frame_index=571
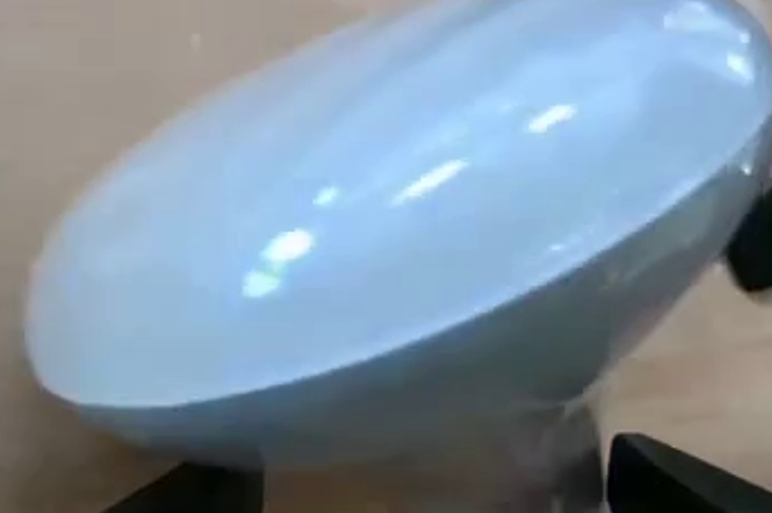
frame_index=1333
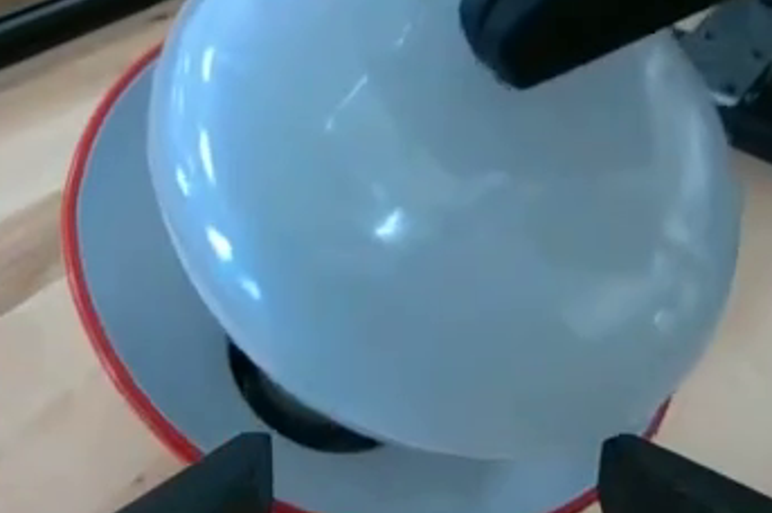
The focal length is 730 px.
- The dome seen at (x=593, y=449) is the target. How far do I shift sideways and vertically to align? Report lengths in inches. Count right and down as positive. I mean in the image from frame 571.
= 0.9, -0.1
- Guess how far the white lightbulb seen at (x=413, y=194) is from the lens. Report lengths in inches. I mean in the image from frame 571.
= 2.6
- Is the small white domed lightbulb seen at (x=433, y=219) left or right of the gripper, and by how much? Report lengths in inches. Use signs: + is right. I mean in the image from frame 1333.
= -0.1
